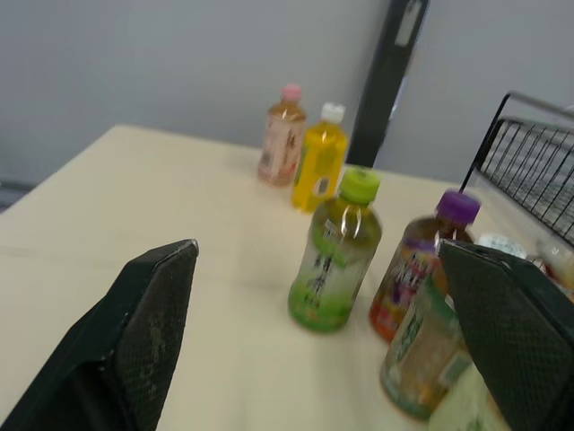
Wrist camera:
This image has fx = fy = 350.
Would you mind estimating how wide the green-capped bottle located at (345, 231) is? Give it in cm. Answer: 5.5 centimeters.
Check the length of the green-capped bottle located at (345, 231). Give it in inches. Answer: 6.0 inches.
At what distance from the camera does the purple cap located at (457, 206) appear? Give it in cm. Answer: 27.3 centimeters.
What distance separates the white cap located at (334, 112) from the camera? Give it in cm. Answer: 45.5 centimeters.
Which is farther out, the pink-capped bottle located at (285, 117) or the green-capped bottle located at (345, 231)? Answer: The pink-capped bottle.
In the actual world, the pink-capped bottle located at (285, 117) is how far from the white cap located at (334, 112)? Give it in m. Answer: 0.089 meters.
